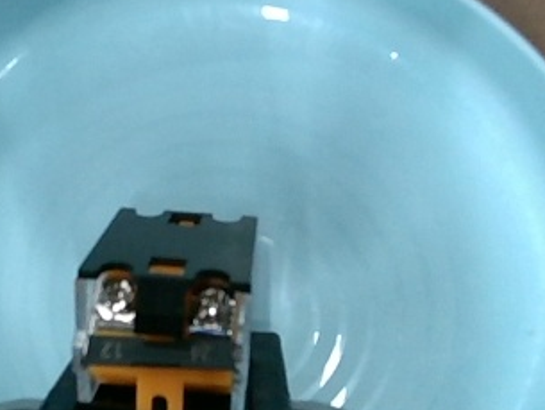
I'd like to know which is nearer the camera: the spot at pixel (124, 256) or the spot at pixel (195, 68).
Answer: Between the spot at pixel (124, 256) and the spot at pixel (195, 68), the one that comes first in depth is the spot at pixel (124, 256).
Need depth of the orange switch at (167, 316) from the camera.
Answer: Seen from the camera, the orange switch at (167, 316) lies at a depth of 12.3 centimetres.
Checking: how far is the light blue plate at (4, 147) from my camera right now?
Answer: In camera coordinates, the light blue plate at (4, 147) has a depth of 16.1 centimetres.
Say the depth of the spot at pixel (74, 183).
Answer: The distance between the camera and the spot at pixel (74, 183) comes out to 16.5 centimetres.
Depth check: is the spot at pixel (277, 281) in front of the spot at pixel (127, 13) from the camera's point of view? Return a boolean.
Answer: false
